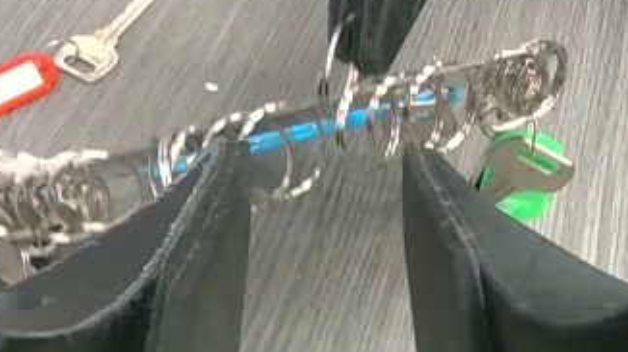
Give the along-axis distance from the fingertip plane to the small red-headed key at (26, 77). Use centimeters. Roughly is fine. 11
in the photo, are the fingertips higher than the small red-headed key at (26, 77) no
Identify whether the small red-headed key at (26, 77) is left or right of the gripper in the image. left
